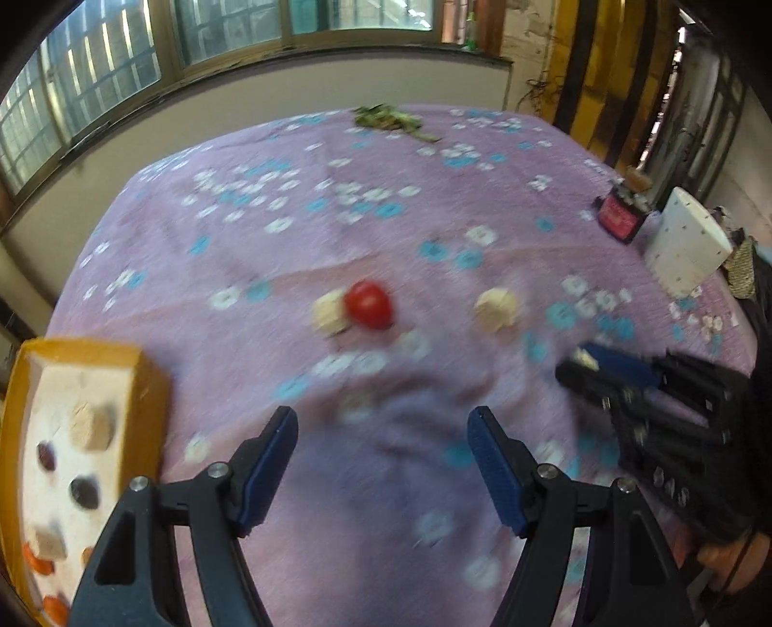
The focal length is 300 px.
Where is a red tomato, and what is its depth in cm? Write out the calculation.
Location: (368, 303)
Endpoints: (358, 281), (379, 329)
Span in pixels = √((379 − 358)² + (329 − 281)²) = 52 px
Physical span ≈ 3.1 cm
Depth = focal length × physical span / span in pixels = 300 × 3.1 / 52 = 17.9 cm
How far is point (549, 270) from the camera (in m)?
0.221
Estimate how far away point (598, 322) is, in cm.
19.5
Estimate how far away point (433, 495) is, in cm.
13.8
